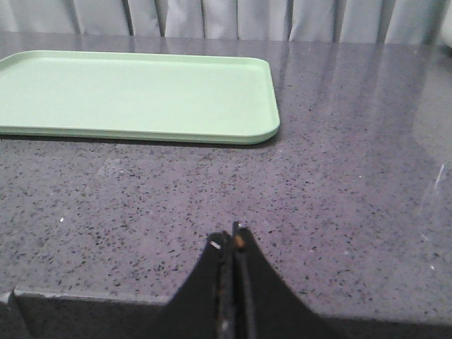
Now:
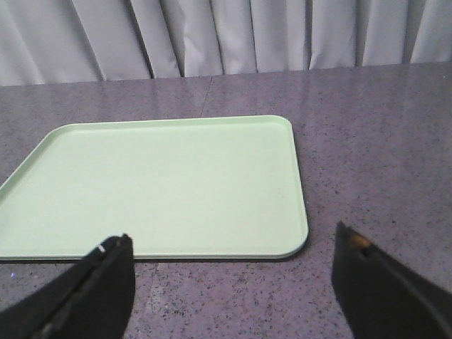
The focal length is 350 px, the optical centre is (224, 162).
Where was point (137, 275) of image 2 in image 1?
[93, 150]
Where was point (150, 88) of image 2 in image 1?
[127, 42]
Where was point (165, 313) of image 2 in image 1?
[119, 176]
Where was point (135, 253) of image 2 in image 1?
[93, 130]
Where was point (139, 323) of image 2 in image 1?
[89, 181]
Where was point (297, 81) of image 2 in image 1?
[276, 46]
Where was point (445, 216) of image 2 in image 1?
[417, 128]
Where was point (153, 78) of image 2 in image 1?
[132, 35]
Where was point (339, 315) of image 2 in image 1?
[307, 183]
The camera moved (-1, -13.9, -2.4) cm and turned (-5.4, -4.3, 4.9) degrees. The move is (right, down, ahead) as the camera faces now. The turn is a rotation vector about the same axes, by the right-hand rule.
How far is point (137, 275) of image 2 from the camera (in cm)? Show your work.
In image 1: (93, 150)
Lens distortion: small
Without the rotation = (93, 150) rotated by (5.4, 4.3, -4.9) degrees = (120, 127)
Shift in y = 127 - 275 = -148 px
Pixels from centre = 127 - 162 = -35 px
Depth = (focal length * move down - pixels from centre * move ahead) / shift = (350 * (-13.9) - (-35) * (-2.4)) / (-148) = (-4865 - 84) / (-148) = -4949 / (-148) = 33.4 cm
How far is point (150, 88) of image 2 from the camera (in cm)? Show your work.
In image 1: (127, 42)
Lens distortion: small
Without the rotation = (127, 42) rotated by (5.4, 4.3, -4.9) degrees = (140, 14)
Shift in y = 14 - 88 = -74 px
Pixels from centre = 14 - 162 = -148 px
Depth = (focal length * move down - pixels from centre * move ahead) / shift = (350 * (-13.9) - (-148) * (-2.4)) / (-74) = (-4865 - 355.2) / (-74) = -5220.2 / (-74) = 70.5 cm
